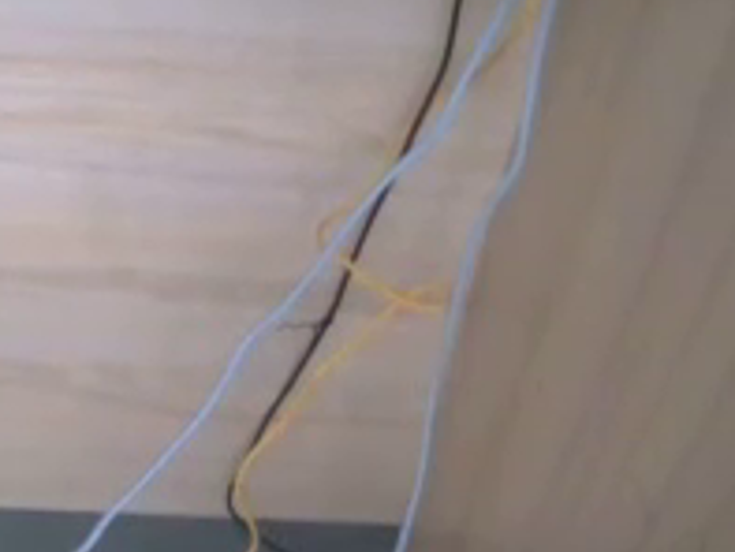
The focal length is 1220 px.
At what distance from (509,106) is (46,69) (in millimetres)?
319

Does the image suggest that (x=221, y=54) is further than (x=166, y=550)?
No

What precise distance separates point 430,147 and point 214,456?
38.1cm

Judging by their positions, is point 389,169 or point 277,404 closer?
point 389,169

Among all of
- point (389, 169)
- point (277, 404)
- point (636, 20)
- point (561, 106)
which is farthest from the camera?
point (277, 404)

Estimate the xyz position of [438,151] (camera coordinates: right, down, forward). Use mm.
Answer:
(49, -85, 935)

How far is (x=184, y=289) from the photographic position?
101.6cm

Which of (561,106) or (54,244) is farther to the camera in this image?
(54,244)

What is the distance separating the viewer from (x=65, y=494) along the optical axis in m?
1.17

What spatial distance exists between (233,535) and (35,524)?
186 mm

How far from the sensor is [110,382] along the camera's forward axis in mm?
1078

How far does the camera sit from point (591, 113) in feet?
2.57

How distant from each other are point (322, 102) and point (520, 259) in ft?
0.57

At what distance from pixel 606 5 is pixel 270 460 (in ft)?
1.80

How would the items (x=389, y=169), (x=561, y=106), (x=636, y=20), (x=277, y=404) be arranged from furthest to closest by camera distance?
(x=277, y=404), (x=389, y=169), (x=561, y=106), (x=636, y=20)

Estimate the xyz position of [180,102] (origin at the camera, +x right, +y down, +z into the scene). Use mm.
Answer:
(-131, -117, 903)

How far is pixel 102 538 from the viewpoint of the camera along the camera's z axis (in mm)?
1160

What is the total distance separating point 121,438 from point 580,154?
1.734ft

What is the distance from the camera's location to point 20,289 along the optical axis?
3.310 feet

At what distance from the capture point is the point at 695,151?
2.085ft

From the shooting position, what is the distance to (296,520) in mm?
1210

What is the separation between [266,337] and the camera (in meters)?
1.05

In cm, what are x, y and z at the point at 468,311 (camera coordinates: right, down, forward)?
(7.9, 3.3, 103.1)
